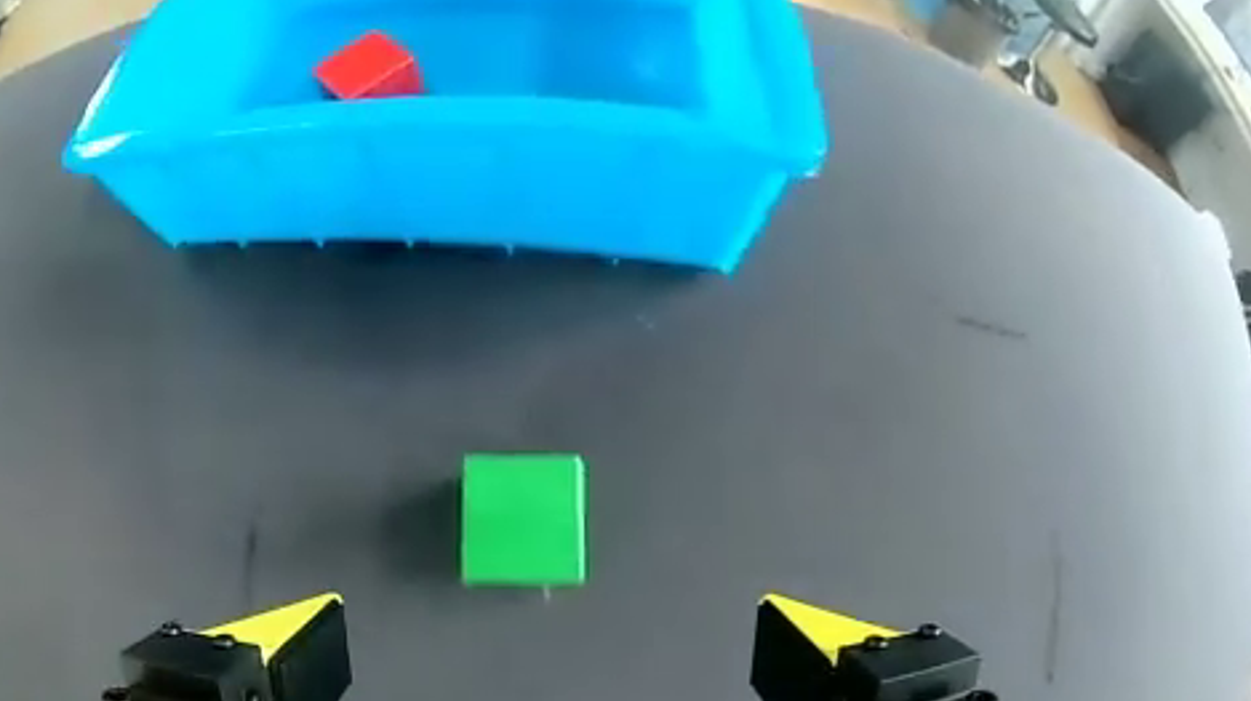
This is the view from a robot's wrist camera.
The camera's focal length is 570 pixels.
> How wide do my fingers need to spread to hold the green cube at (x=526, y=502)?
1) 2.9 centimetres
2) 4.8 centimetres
1) 2.9 centimetres
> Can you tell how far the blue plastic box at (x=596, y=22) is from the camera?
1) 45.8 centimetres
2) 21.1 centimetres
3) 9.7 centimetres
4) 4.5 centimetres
2) 21.1 centimetres
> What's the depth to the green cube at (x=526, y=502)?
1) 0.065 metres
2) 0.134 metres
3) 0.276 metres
2) 0.134 metres
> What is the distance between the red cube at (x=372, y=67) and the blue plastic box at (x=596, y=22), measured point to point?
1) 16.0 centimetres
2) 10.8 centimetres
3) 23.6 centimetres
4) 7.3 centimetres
2) 10.8 centimetres
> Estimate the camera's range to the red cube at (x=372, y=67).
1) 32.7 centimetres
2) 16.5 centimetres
2) 16.5 centimetres
